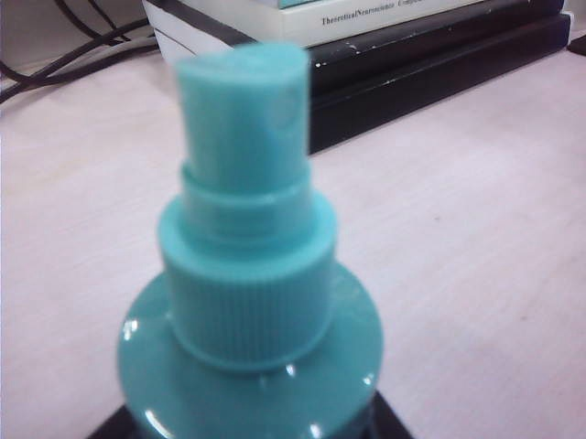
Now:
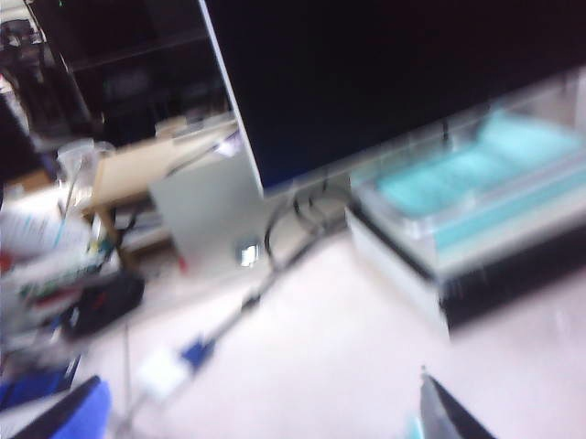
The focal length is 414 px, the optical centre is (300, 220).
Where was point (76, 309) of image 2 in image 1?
out of view
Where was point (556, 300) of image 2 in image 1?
[446, 111]
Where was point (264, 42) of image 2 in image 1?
out of view
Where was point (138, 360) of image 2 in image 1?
out of view
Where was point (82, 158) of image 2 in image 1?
out of view
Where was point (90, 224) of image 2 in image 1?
out of view
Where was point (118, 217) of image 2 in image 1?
out of view
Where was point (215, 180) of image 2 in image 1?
out of view
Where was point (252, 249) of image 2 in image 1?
out of view
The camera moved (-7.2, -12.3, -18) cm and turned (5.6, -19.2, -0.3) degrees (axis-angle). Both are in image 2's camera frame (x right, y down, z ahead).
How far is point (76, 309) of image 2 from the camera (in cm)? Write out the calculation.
Same point in image 1: out of view, so can't triangulate
Depth by eye ≈ 53.2 cm
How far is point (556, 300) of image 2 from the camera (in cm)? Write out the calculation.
Same point in image 1: (446, 111)
Lens distortion: small
Without the rotation = (446, 111) rotated by (-5.6, 19.2, 0.3) degrees = (625, 137)
Parallax in y = 137 − 300 = -163 px
Pixels from centre = 137 − 220 = -83 px
Depth = (focal length × move down − pixels from centre × move ahead) ÷ parallax = (414 × (-12.3) − (-83) × (-18)) ÷ (-163) = (-5092.2 − 1494) ÷ (-163) = -6586.2 ÷ (-163) = 40.4 cm
